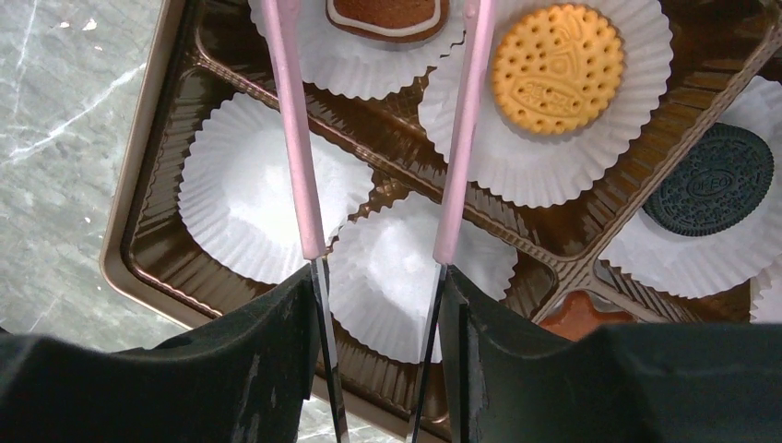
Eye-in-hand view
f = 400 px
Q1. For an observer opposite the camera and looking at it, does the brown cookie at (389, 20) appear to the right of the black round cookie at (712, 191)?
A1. Yes

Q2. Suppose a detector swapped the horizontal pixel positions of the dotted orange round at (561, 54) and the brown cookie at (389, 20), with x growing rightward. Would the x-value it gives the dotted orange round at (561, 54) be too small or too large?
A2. Too small

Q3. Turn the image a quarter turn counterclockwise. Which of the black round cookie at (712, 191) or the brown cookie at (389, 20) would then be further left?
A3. The brown cookie

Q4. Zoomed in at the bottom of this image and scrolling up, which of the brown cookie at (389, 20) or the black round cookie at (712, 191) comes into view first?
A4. The black round cookie

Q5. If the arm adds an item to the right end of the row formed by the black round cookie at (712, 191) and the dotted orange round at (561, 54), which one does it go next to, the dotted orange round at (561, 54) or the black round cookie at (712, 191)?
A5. The black round cookie

